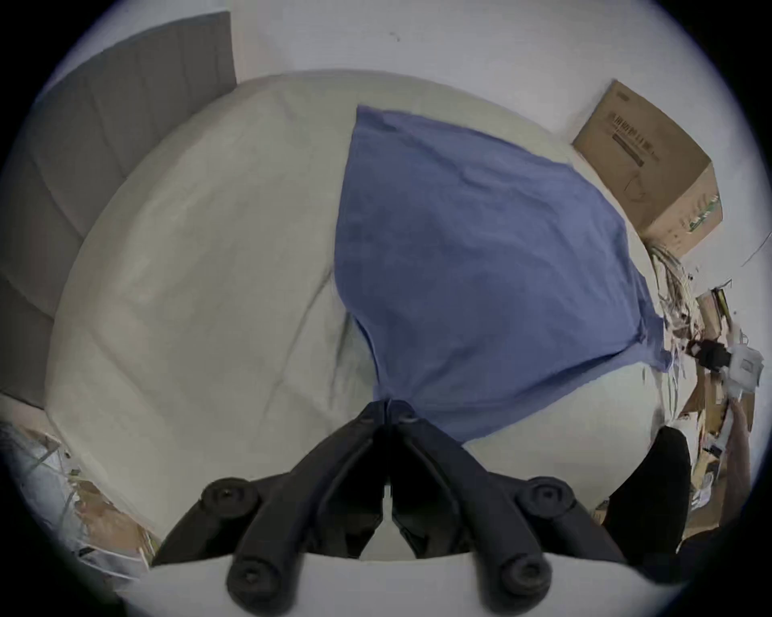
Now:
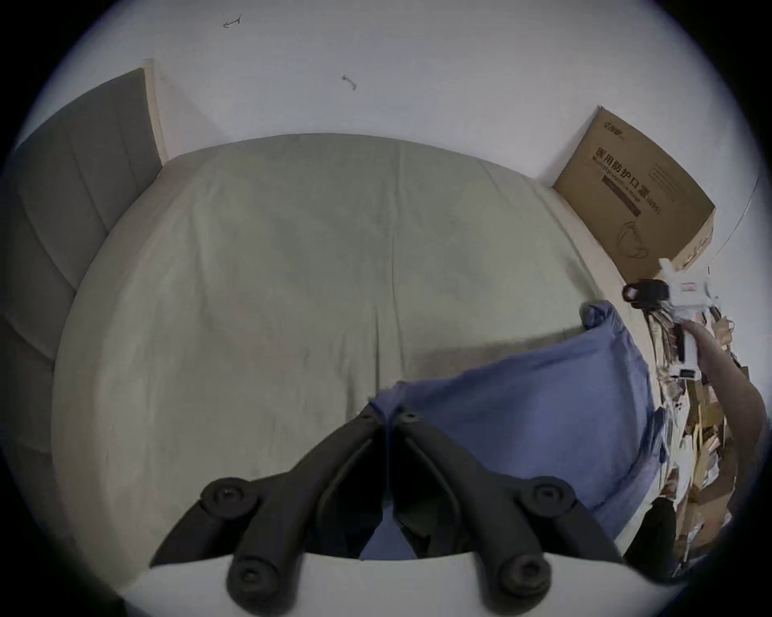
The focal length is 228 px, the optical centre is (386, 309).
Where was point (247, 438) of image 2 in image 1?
[309, 149]
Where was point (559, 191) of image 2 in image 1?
[577, 147]
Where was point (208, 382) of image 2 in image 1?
[291, 135]
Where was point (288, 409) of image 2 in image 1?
[340, 141]
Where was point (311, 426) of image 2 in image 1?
[352, 147]
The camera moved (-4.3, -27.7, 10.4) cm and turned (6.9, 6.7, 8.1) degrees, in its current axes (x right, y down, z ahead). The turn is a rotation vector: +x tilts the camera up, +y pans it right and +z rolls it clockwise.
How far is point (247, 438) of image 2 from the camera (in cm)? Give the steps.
Same point in image 1: (309, 149)
Lens distortion: too large to triangulate
Depth by eye ~ 15.0 cm
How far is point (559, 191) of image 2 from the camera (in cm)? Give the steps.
Same point in image 1: (577, 147)
Lens distortion: too large to triangulate
Depth by eye ~ 73.9 cm
